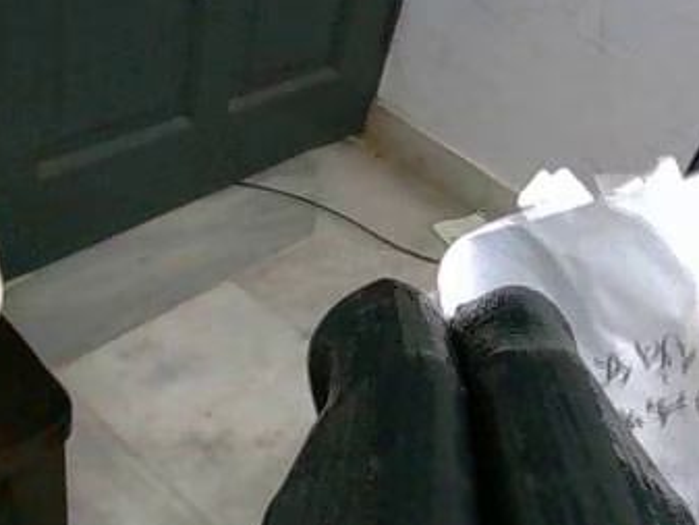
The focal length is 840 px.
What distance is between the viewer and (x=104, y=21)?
0.980 metres

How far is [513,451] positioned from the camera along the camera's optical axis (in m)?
0.067

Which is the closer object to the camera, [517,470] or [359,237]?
[517,470]

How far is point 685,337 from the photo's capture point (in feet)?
0.360

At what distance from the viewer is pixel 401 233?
1.319 meters

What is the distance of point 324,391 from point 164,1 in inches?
39.89

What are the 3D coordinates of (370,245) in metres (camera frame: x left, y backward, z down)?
(-0.031, -1.283, -0.024)

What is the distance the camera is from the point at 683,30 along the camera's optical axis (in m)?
1.105

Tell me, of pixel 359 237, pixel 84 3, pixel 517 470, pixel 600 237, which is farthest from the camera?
pixel 359 237

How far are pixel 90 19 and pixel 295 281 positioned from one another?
43.7cm

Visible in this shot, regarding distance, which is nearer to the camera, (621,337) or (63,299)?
(621,337)

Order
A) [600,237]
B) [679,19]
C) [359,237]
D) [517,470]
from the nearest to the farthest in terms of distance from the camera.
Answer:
[517,470]
[600,237]
[679,19]
[359,237]

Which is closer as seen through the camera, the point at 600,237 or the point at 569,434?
the point at 569,434

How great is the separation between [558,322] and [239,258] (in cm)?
112.5

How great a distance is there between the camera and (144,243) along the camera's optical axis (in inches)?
47.03

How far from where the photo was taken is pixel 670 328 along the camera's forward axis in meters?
0.110

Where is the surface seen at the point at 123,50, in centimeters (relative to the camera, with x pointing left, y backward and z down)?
(26.8, -101.8, -25.0)

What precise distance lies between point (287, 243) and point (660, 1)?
2.001ft

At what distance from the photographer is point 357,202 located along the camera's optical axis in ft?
4.432

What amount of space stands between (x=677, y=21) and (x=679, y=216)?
43.69 inches

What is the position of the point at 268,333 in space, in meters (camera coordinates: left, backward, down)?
(0.106, -1.118, 0.094)

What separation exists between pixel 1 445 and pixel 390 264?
2.763 feet

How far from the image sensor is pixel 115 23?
39.02 inches
